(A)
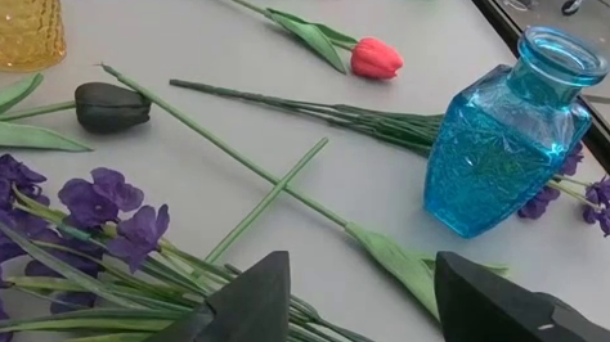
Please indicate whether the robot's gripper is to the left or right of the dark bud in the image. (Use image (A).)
right
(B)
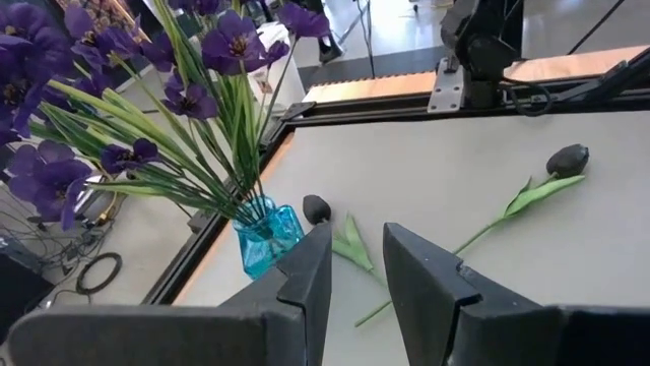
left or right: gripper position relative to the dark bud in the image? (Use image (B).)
left
